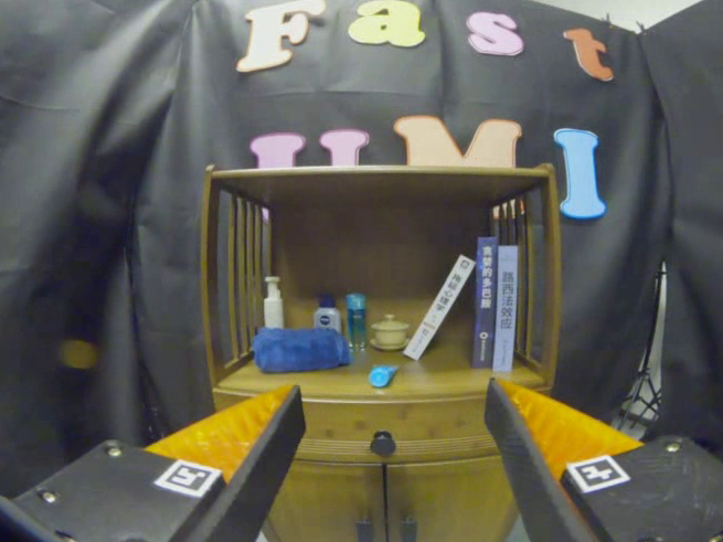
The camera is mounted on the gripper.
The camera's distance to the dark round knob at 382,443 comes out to 48.9 centimeters.
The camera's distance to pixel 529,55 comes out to 87.1 centimeters.
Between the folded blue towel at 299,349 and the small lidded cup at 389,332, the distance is 21.8 centimeters.
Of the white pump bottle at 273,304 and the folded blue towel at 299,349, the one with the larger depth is the white pump bottle.
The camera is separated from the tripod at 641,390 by 103.5 centimeters.
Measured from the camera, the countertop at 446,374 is 61.0 centimeters away.
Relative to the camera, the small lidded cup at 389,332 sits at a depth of 76.6 centimeters.
